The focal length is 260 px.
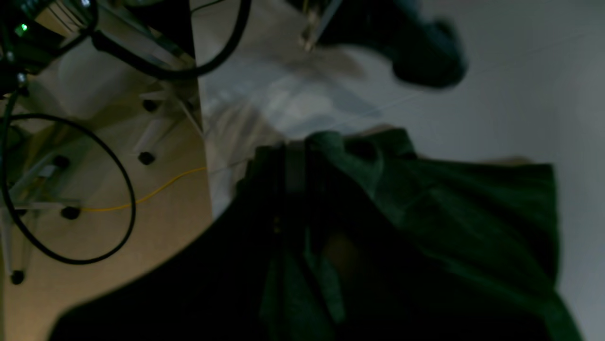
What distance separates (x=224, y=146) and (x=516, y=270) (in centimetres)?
26.4

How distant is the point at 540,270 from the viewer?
0.595 ft

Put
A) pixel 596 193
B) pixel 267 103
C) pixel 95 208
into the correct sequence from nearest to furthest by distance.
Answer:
pixel 596 193 → pixel 267 103 → pixel 95 208

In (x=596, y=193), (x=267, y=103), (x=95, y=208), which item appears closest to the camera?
(x=596, y=193)

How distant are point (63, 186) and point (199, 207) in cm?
80.9

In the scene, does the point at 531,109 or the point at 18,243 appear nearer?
the point at 531,109

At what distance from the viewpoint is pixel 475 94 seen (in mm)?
241

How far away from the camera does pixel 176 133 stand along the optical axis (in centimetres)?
131.2

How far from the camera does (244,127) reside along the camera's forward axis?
10.54 inches

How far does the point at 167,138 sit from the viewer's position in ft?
4.300

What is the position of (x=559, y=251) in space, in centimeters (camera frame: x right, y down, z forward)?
(18.2, 5.7, 18.0)

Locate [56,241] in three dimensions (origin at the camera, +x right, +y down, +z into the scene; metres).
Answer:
(-1.149, 0.329, 1.199)

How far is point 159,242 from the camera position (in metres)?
1.099

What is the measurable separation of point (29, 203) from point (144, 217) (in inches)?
25.04

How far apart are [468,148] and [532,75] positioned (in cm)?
10.4

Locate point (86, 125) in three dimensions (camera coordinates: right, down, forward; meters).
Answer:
(-1.236, -0.259, 1.475)

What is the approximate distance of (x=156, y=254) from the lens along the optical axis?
1083 millimetres

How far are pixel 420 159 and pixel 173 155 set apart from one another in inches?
50.01

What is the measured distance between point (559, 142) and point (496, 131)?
0.045 metres

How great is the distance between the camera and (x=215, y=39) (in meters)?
0.328

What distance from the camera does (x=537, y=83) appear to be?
23.5cm

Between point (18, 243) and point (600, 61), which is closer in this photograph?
point (600, 61)

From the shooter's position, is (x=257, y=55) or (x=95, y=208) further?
(x=95, y=208)
